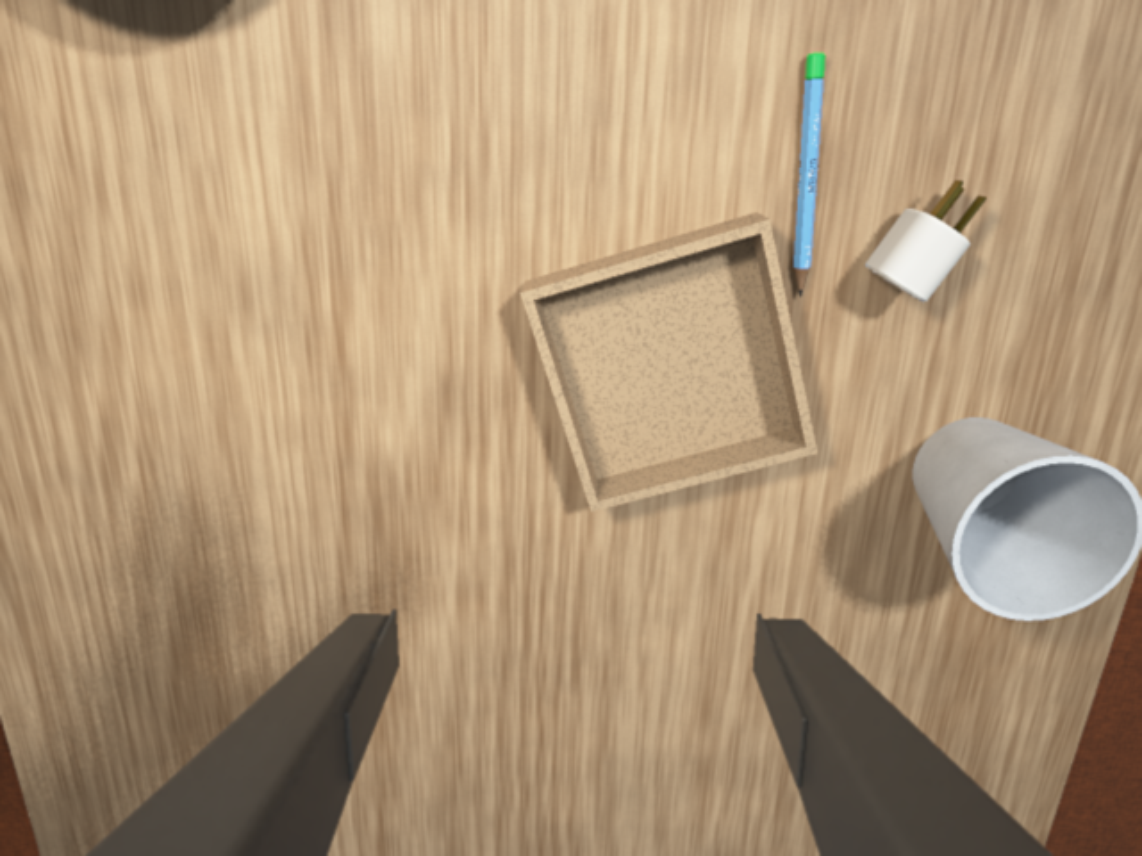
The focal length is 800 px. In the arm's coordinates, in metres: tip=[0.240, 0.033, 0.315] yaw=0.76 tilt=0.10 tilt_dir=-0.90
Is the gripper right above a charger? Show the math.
Charger: at (923, 246)
Spot straight below the gripper: (584, 299)
Error right in the image ≈ 0.145 m
Error up in the image ≈ 0.031 m
Image right, in the arm's axes = (cos(yaw), sin(yaw)) = (cos(0.76), sin(0.76)) = (0.725, 0.689)
Image up, in the arm's axes = (-sin(yaw), cos(yaw)) = (-0.689, 0.725)
Move = error right × image right + error up × image up = 0.145 × (0.725, 0.689) + 0.031 × (-0.689, 0.725) = (0.084, 0.122) m
New position = tip + move = (0.240, 0.033) + (0.084, 0.122) = (0.324, 0.155) m
Length of the move = √(0.084² + 0.122²) = 0.148 m
Lined up (within 0.02 m)? 0.148 ≥ 0.02, so no
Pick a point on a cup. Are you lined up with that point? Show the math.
Cup: at (1028, 519)
Spot straight below the gripper: (584, 299)
Error right in the image ≈ 0.223 m
Error up in the image ≈ -0.104 m
Image right, in the arm's axes = (cos(yaw), sin(yaw)) = (cos(0.76), sin(0.76)) = (0.725, 0.689)
Image up, in the arm's axes = (-sin(yaw), cos(yaw)) = (-0.689, 0.725)
Move = error right × image right + error up × image up = 0.223 × (0.725, 0.689) + (-0.104) × (-0.689, 0.725) = (0.233, 0.078) m
New position = tip + move = (0.240, 0.033) + (0.233, 0.078) = (0.473, 0.111) m
Length of the move = √(0.233² + 0.078²) = 0.246 m
Lined up (within 0.02 m)? 0.246 ≥ 0.02, so no
